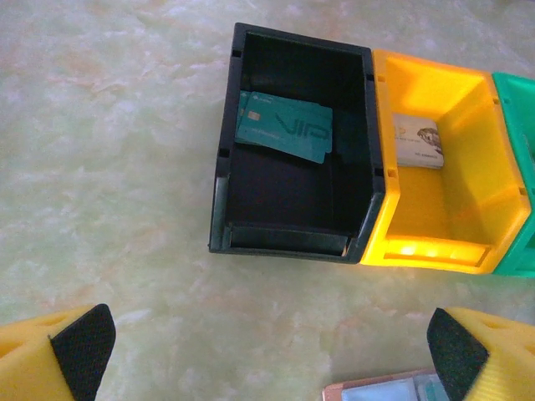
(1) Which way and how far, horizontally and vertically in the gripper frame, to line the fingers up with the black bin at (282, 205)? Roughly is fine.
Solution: 0.01m to the right, 0.08m down
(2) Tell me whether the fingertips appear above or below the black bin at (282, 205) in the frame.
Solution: below
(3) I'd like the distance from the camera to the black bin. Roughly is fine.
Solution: 0.30m
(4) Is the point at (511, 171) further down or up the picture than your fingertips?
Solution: up
